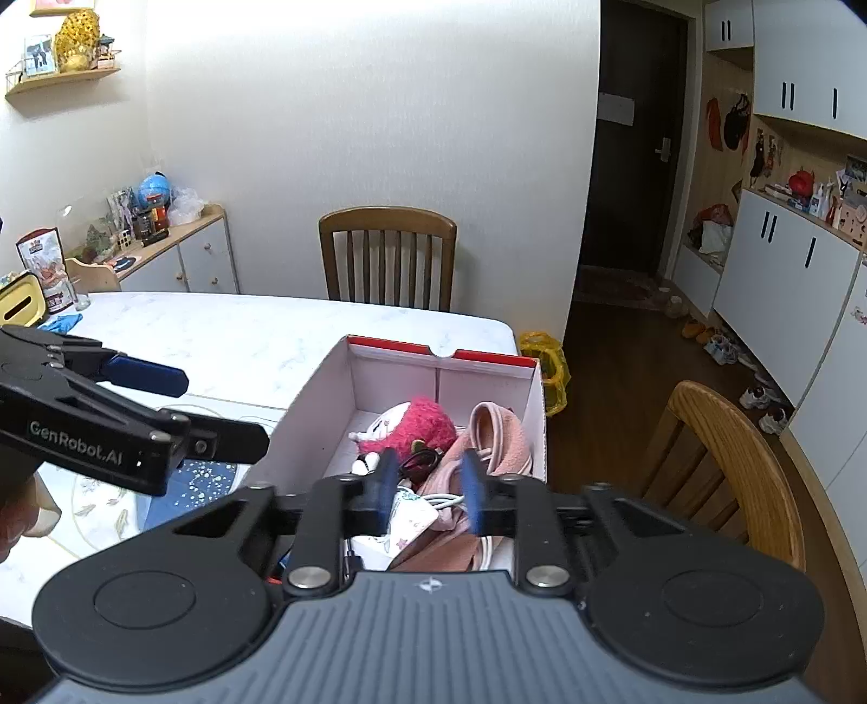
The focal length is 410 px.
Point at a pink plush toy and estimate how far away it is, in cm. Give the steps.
Location: (426, 421)
Edge pixels: (371, 452), (447, 416)
Size in the image = √((447 - 371)² + (452 - 416)²) = 84 px
Physical size ≈ 7.7 cm
Depth = focal length × physical size / size in the image = 410 × 7.7 / 84 = 37.6 cm
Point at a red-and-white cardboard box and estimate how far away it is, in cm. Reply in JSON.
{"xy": [366, 375], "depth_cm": 45.6}
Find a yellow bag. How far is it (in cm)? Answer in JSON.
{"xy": [540, 345], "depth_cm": 146.7}
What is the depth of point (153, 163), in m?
1.214
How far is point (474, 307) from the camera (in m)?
1.459
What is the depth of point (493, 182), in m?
1.194
